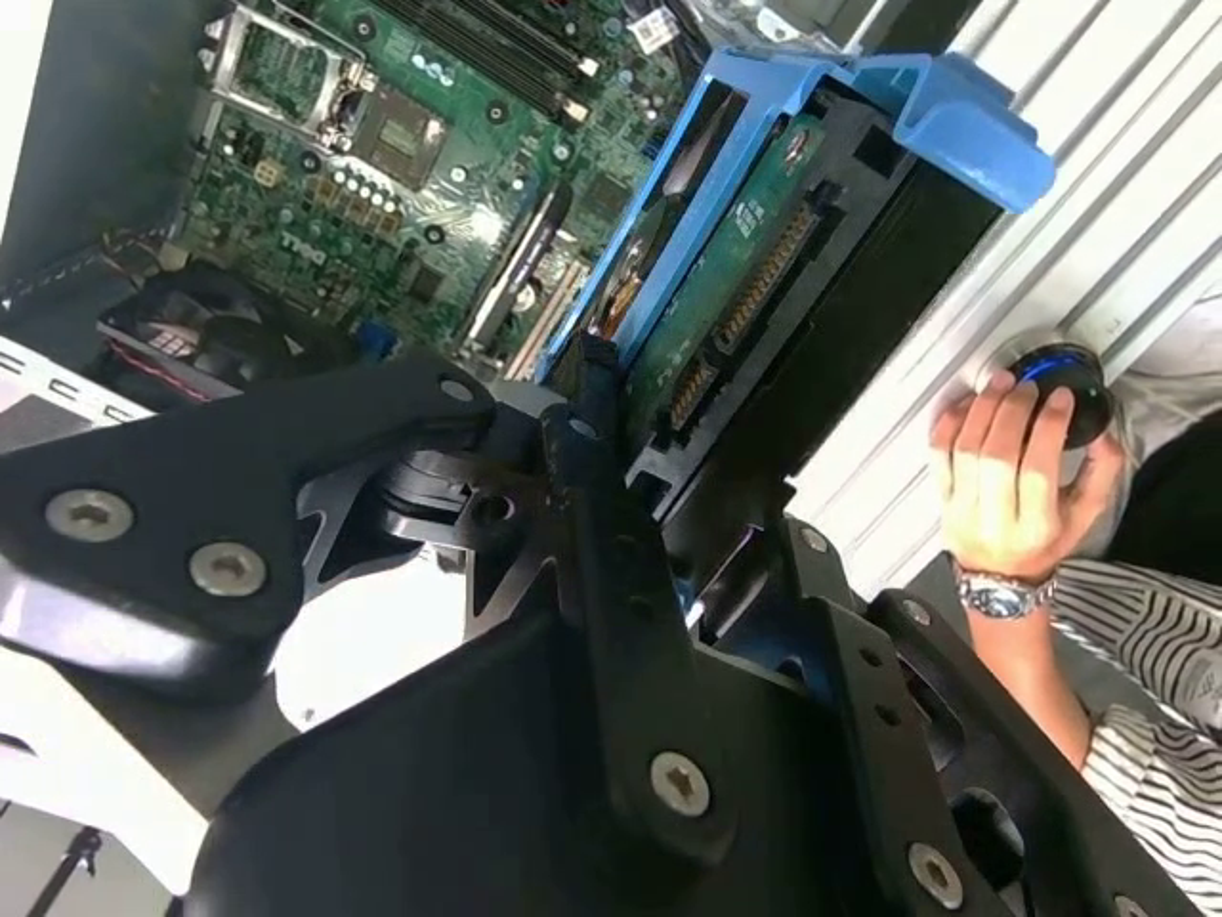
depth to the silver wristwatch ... 0.531 m
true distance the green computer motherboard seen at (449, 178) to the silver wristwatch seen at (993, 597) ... 0.453 m
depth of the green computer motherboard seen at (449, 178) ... 0.412 m
